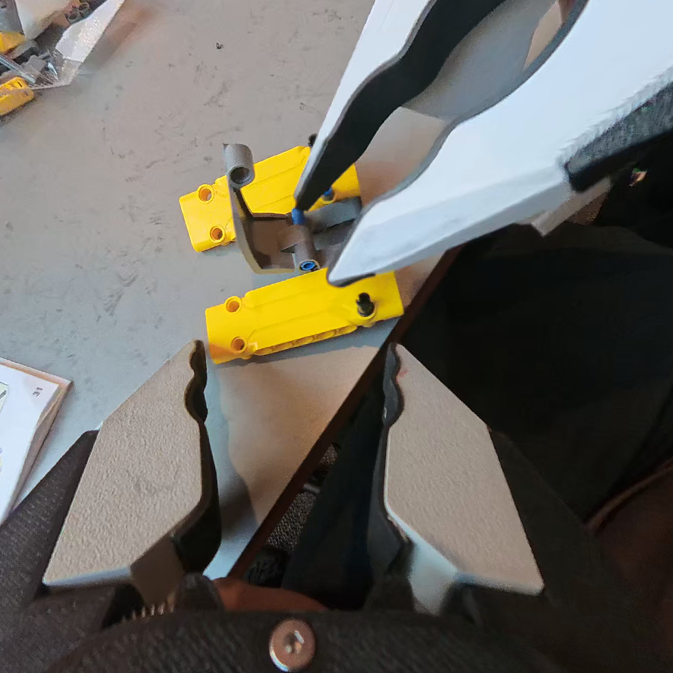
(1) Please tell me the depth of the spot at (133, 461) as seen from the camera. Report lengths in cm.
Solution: 7.5 centimetres
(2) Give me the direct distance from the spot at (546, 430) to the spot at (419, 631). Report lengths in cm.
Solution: 20.3 centimetres
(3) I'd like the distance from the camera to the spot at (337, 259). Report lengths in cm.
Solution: 12.0 centimetres
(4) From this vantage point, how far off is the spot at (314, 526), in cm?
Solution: 21.8 centimetres
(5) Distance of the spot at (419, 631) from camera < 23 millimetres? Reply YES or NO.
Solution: NO
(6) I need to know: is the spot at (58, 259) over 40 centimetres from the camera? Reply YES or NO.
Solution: NO
